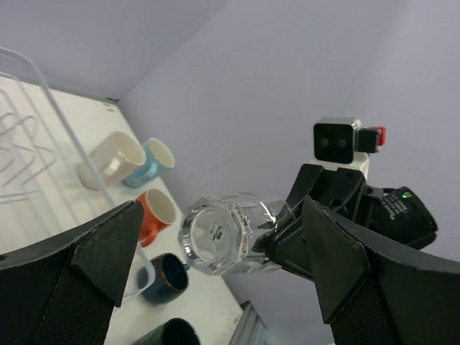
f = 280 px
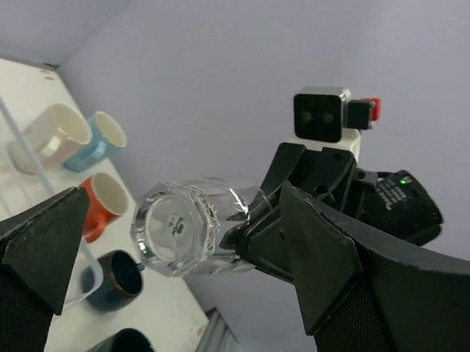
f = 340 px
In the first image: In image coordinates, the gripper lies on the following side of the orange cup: right.
